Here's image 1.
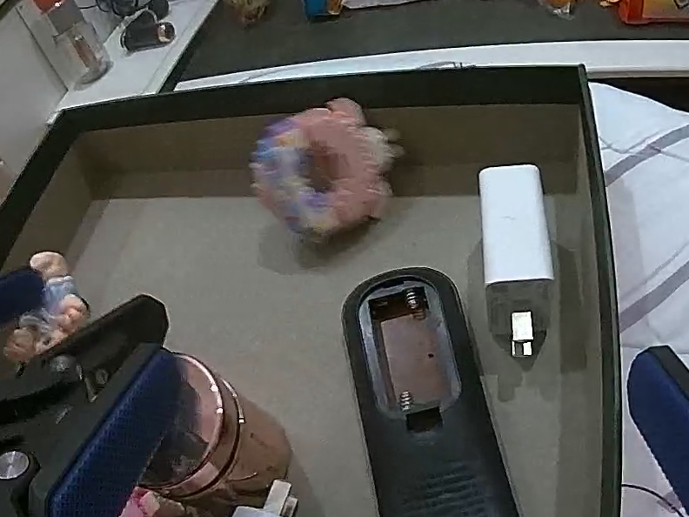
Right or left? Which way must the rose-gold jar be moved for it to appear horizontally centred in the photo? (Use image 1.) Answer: Right
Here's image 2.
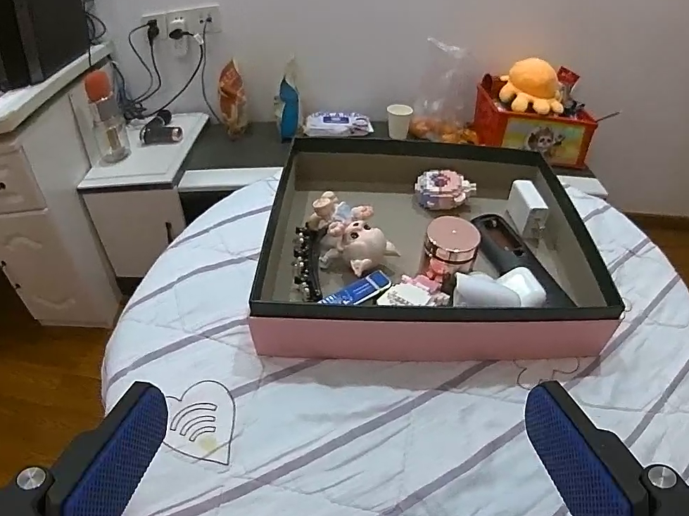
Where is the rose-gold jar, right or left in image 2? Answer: Right
